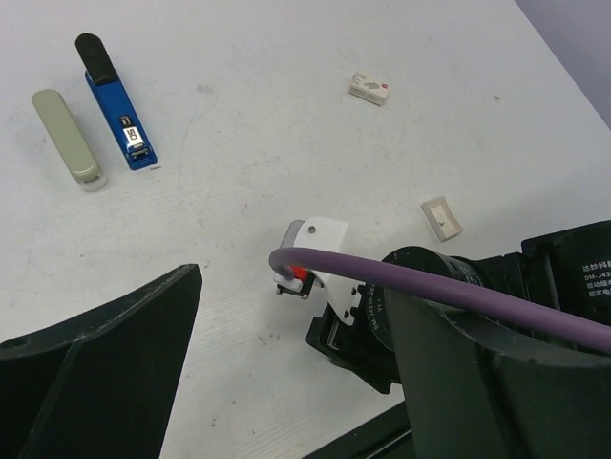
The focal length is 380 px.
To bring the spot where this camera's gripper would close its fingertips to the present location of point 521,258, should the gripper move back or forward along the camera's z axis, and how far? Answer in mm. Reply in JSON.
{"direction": "forward", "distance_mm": 61}

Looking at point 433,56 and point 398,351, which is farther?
point 433,56

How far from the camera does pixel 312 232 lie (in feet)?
0.892

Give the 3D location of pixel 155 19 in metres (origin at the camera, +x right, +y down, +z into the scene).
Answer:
(-0.202, -0.290, 0.504)

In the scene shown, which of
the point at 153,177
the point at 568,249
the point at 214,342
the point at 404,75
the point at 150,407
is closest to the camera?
the point at 150,407

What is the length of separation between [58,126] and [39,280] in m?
0.156

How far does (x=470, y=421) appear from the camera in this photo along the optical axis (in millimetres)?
72

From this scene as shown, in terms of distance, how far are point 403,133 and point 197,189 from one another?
0.293 meters

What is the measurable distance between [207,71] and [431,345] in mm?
493

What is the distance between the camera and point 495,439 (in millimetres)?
66

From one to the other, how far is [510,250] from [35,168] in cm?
58.0

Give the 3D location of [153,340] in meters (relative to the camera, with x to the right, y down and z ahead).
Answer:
(-0.042, 0.030, 0.105)

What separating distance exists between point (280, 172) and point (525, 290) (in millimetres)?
318

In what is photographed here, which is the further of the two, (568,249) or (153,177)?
(153,177)

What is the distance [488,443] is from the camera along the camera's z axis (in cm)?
6.9

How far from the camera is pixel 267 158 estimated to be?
466 millimetres

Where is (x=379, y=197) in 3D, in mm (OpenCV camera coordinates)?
(97, -46, 480)

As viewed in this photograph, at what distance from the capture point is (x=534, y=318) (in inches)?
3.56

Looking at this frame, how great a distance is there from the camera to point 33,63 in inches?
17.53

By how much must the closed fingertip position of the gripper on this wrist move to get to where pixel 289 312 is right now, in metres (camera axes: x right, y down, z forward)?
(-0.010, 0.067, 0.257)

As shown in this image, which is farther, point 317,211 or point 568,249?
point 317,211

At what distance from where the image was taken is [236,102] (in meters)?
0.486

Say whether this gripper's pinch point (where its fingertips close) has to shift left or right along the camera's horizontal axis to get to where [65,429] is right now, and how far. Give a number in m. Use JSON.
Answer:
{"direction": "left", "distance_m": 0.039}

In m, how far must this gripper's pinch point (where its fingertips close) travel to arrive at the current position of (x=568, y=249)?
0.154

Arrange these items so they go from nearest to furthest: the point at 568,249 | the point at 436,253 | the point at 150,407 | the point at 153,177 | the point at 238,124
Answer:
the point at 150,407, the point at 436,253, the point at 568,249, the point at 153,177, the point at 238,124

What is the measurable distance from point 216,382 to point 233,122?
30.4 centimetres

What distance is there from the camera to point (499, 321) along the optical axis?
0.095 m
